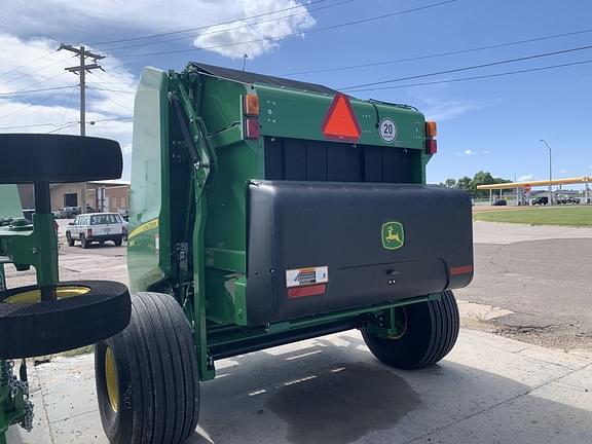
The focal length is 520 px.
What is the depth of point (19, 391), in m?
2.729
